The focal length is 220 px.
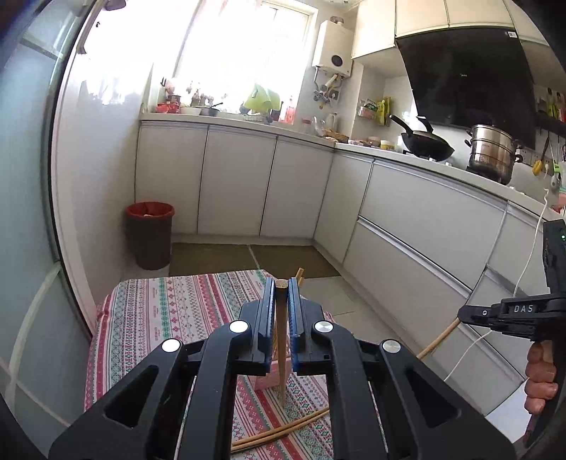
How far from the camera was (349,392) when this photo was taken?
0.048 metres

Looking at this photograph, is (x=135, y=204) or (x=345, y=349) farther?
(x=135, y=204)

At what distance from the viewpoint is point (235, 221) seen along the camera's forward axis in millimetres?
1336

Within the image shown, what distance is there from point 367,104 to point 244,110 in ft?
3.252

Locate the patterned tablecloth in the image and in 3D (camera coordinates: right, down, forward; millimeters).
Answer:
(170, 311), at (-281, 200, 466)

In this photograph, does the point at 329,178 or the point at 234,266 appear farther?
the point at 329,178

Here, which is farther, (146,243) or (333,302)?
(333,302)

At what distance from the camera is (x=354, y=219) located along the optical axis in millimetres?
1177

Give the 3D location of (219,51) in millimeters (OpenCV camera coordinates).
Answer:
(-529, -1509, 1301)

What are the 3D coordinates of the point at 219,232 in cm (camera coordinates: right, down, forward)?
(-39.9, 0.6, 133.2)

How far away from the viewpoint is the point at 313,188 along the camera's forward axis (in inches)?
55.77

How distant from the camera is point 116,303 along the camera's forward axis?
420 millimetres

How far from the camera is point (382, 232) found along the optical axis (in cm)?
97.7

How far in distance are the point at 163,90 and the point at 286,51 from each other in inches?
43.76

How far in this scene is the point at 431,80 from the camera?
895mm

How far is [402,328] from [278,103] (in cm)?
161.6

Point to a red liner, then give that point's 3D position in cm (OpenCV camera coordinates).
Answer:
[154,208], at (-70.2, -12.4, 104.4)

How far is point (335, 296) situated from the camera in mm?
1112

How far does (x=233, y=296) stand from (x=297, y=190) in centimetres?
94.7

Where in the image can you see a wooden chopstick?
(281,347)
